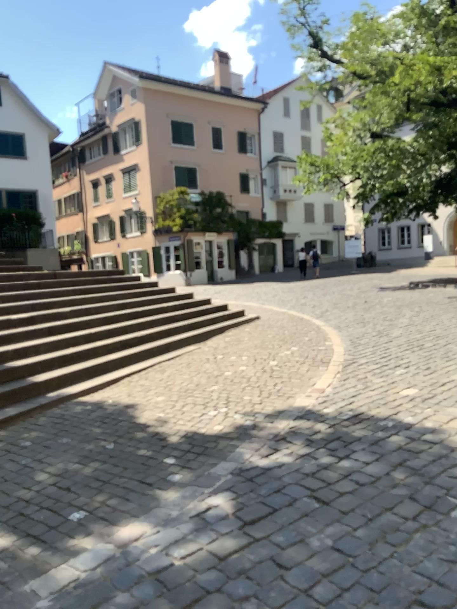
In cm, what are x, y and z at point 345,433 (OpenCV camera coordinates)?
(93, 105, 407)

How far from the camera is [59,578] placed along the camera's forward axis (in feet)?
7.93

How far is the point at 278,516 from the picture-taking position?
2.85 m

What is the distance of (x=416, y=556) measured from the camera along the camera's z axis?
239cm

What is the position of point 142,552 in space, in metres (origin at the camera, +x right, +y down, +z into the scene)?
(-0.45, 1.29, 2.61)

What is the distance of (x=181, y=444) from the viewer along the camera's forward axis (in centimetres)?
402

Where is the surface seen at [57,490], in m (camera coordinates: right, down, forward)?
(-1.14, 1.24, 3.34)

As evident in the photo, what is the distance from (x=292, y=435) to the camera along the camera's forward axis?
4094 mm

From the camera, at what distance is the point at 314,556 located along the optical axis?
8.03 feet

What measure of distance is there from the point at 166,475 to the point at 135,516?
546mm

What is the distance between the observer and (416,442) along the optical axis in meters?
3.78

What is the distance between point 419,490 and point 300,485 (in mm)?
717

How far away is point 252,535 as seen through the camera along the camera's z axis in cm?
267

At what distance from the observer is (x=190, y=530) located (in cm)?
277
